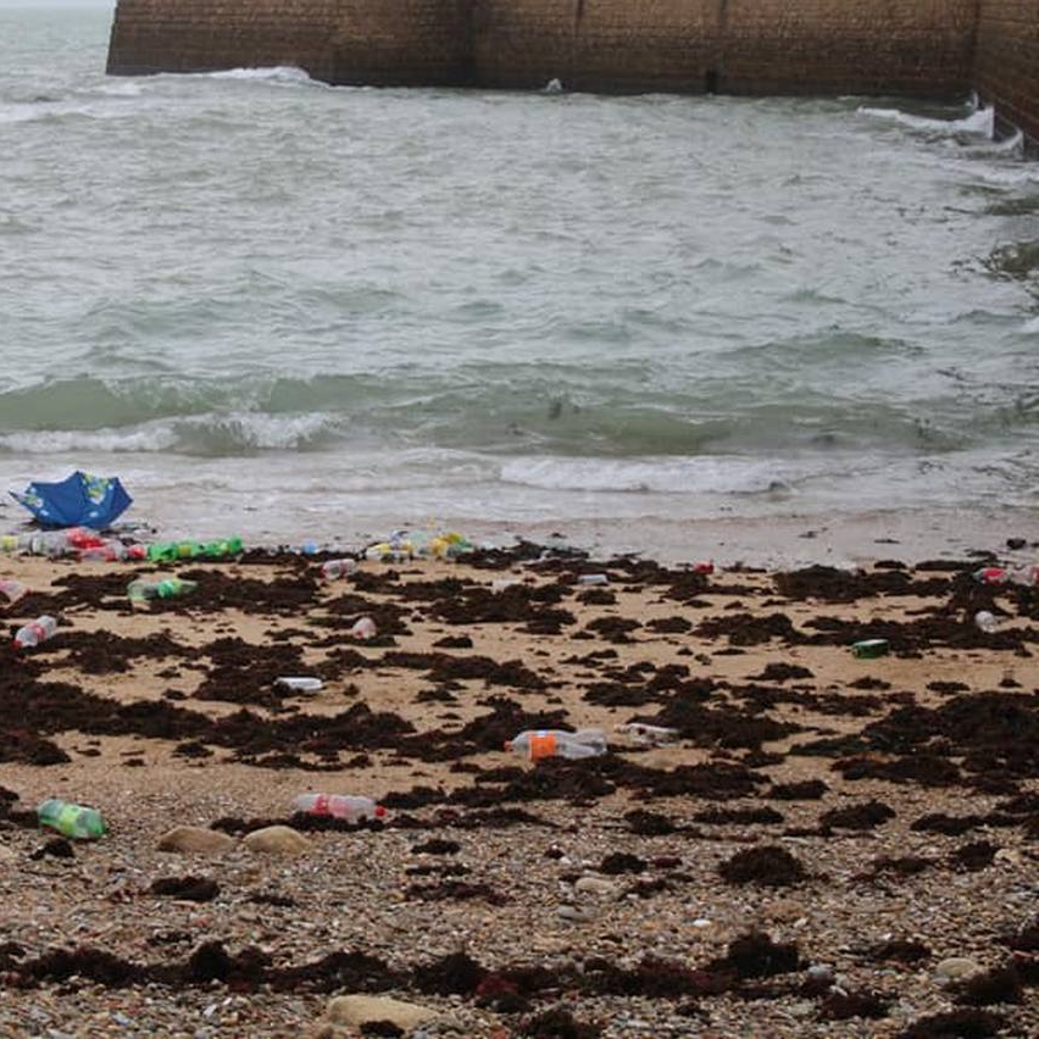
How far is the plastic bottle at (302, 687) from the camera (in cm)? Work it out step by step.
Endpoints: (274, 685), (324, 685)
True size ≈ 18.9 cm
Apparent size = 324 - 274 = 50 px
Focal length ≈ 4110 px
Distance = focal length × true size / apparent size = 4110 × 18.9 / 50 = 1553.6 cm
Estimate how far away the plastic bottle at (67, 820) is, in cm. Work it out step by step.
Endpoints: (37, 813), (107, 829)
True size ≈ 21.0 cm
Apparent size = √((107 - 37)² + (829 - 813)²) = 72 px
Distance = focal length × true size / apparent size = 4110 × 21.0 / 72 = 1198.8 cm
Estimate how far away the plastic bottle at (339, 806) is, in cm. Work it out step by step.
Endpoints: (293, 804), (387, 812)
True size ≈ 28.6 cm
Apparent size = √((387 - 293)² + (812 - 804)²) = 94 px
Distance = focal length × true size / apparent size = 4110 × 28.6 / 94 = 1250.5 cm
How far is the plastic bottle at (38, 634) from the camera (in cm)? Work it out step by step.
Endpoints: (13, 646), (58, 620)
True size ≈ 21.2 cm
Apparent size = √((58 - 13)² + (646 - 620)²) = 52 px
Distance = focal length × true size / apparent size = 4110 × 21.2 / 52 = 1675.6 cm
